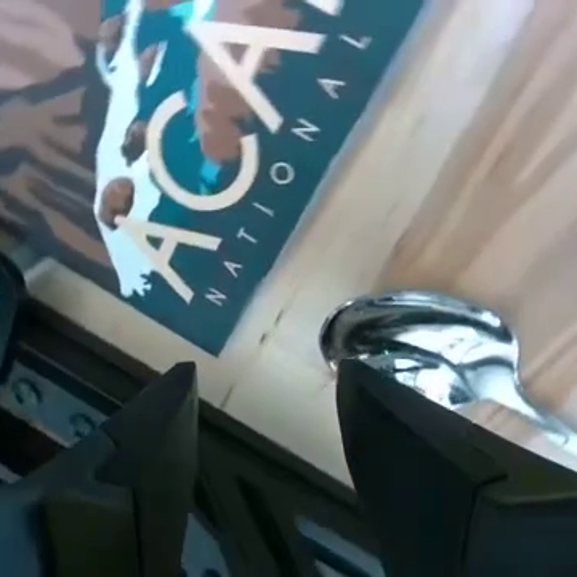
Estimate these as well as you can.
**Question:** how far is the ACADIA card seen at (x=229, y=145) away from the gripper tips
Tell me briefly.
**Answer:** The distance from the fingertips to the ACADIA card seen at (x=229, y=145) is 5.8 cm.

